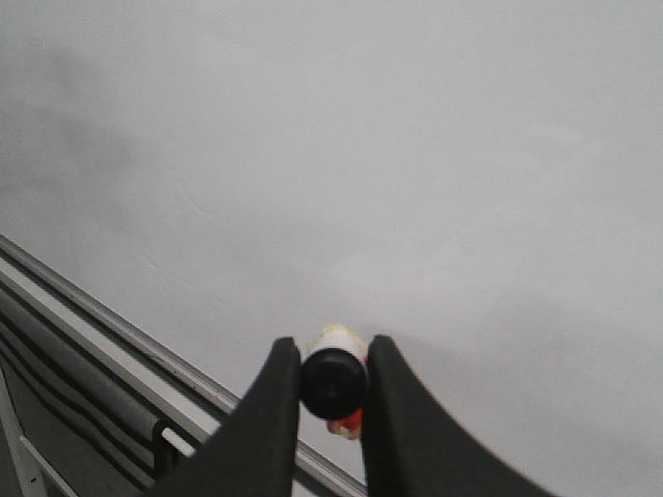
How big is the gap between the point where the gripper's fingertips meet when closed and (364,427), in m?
0.015

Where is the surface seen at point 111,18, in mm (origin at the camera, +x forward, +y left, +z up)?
(336, 148, 144)

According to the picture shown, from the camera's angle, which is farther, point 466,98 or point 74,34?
point 74,34

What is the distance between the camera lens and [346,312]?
11.40 inches

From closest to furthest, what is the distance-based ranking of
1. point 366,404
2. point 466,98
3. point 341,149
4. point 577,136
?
point 366,404 < point 577,136 < point 466,98 < point 341,149

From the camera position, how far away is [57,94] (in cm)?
41.1

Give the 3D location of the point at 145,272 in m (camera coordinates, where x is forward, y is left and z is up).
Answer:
(0.412, 0.154, -0.028)

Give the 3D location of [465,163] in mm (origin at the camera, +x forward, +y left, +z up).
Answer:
(219, -56, 32)

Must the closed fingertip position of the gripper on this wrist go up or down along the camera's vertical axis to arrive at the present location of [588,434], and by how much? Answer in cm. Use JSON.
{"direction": "down", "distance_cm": 5.4}

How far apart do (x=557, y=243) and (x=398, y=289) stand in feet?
0.275

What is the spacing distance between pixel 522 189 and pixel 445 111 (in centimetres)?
4.6

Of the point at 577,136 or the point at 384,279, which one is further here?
the point at 384,279

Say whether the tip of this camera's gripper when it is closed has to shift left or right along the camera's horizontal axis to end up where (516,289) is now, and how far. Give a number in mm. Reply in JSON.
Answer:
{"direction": "right", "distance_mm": 78}

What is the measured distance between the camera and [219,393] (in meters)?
0.395

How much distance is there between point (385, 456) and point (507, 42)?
0.168 m

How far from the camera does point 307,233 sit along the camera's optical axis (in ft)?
0.947

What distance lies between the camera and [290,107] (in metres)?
0.267

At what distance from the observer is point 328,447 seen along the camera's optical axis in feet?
1.115

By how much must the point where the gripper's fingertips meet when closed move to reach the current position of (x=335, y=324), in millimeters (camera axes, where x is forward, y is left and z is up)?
(182, 1, -19)

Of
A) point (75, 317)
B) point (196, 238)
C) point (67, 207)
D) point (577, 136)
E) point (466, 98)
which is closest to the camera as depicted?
point (577, 136)

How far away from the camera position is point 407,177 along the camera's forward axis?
0.781ft

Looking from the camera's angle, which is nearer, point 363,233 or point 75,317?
point 363,233

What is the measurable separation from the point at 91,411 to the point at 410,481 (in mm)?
609

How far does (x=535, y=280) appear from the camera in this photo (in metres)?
0.217

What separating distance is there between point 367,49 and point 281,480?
0.664 feet

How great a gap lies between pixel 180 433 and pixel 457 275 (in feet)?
1.175

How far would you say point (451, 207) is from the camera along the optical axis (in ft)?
0.752
